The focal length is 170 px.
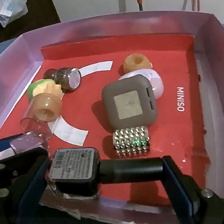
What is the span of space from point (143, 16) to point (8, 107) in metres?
0.24

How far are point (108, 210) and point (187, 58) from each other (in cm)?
20.8

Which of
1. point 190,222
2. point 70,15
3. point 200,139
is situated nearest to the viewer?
point 190,222

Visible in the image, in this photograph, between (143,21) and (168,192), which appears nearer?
(168,192)

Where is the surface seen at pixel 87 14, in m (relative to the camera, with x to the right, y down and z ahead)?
(-0.186, -0.766, 1.196)

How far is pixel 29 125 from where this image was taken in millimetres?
180

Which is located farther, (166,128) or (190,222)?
(166,128)

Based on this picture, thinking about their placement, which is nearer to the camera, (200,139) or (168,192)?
(168,192)

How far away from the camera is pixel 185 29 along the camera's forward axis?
20.4cm

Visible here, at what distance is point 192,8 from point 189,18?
1053mm

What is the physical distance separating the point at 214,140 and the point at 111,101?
0.11m

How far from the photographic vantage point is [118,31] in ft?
0.76

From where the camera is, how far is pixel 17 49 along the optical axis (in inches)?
10.16

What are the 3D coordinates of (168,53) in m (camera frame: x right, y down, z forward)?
(0.081, -0.084, 0.229)

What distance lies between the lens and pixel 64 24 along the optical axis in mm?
238

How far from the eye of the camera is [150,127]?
0.17 meters

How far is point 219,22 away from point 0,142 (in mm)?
276

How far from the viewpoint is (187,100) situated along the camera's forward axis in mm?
177

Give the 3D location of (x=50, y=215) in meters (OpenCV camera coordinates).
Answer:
(-0.057, 0.096, 0.133)

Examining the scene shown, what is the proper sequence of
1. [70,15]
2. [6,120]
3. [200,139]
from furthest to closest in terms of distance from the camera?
[70,15]
[6,120]
[200,139]

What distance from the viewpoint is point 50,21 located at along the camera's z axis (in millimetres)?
1164

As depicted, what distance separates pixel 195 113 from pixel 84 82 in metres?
0.15

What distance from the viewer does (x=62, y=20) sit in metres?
1.27
